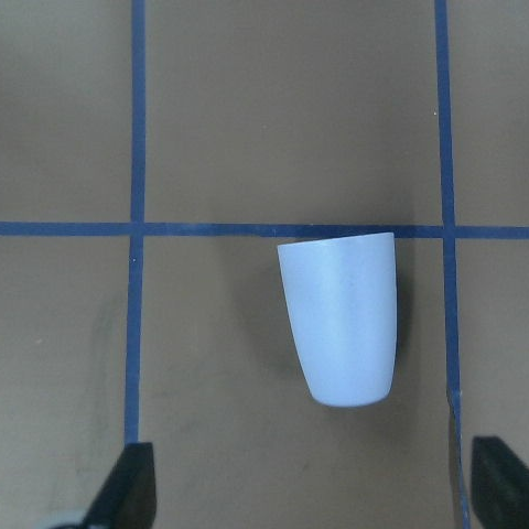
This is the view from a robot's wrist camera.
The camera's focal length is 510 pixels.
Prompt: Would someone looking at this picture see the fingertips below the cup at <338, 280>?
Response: yes

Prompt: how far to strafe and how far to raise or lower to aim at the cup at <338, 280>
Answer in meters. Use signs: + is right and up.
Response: (0.028, 0.033)

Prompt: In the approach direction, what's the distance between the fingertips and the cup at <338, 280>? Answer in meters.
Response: 0.160

